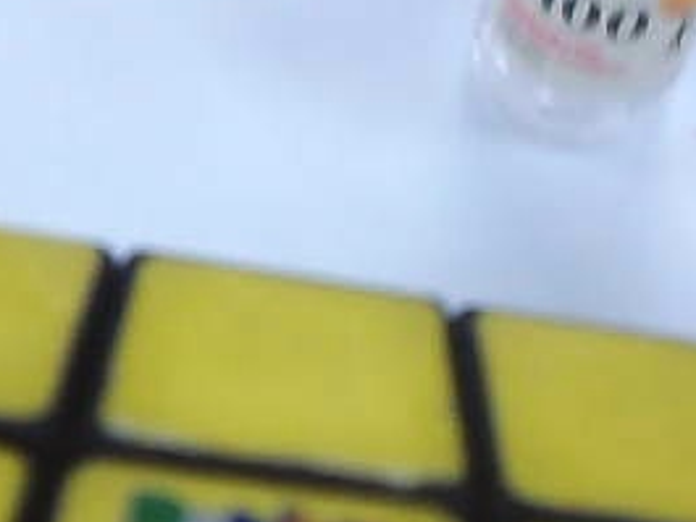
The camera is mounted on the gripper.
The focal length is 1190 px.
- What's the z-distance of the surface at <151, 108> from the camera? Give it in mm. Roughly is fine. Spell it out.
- three hundred sixty-nine millimetres
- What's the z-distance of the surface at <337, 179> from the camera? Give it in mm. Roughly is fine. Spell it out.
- three hundred sixty-four millimetres
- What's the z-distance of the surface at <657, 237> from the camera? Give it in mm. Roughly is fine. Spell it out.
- three hundred sixty-eight millimetres
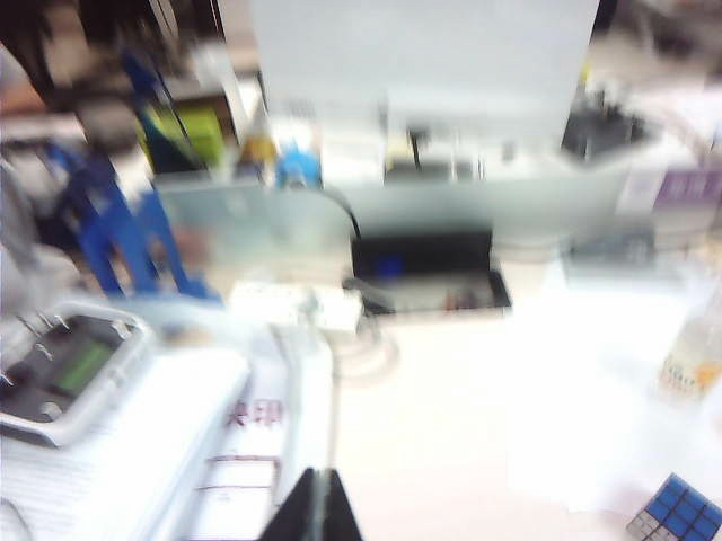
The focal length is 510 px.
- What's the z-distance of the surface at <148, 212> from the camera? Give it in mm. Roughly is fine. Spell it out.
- seven hundred forty-one millimetres
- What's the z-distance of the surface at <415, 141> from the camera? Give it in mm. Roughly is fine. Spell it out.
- nine hundred five millimetres
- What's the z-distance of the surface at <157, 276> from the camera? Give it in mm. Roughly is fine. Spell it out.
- seven hundred ninety-five millimetres
